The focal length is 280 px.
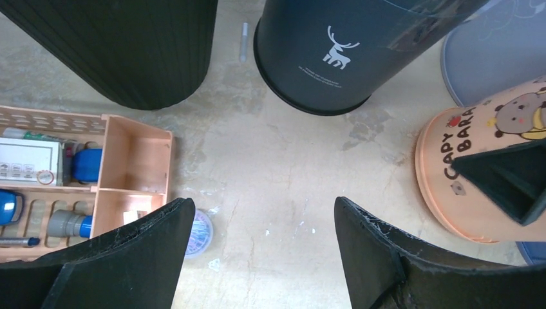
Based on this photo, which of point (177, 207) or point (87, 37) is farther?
point (87, 37)

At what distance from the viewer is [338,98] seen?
0.408 m

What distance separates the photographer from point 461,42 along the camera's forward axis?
53.8 cm

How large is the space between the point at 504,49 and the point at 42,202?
2.437 feet

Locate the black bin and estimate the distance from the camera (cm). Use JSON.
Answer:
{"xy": [129, 45], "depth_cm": 23.2}

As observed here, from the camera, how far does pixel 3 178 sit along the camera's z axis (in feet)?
1.003

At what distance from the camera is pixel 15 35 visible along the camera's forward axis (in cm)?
38.5

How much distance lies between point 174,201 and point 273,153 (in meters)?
0.304

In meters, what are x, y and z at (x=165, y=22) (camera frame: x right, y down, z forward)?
(-0.091, -0.111, 0.225)

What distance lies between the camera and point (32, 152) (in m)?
0.313

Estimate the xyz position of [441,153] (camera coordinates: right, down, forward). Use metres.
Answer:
(0.253, -0.006, 0.423)

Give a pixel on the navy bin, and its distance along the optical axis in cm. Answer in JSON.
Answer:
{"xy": [335, 45], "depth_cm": 29.9}

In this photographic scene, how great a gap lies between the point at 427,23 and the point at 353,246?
0.232 meters

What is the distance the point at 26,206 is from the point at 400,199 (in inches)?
21.15

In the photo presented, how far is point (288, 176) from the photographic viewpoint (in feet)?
1.416

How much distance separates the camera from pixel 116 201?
314mm

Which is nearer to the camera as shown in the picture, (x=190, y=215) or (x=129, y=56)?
(x=190, y=215)

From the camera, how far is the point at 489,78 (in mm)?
513

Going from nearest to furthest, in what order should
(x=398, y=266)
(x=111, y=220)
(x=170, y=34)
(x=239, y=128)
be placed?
(x=398, y=266), (x=170, y=34), (x=111, y=220), (x=239, y=128)
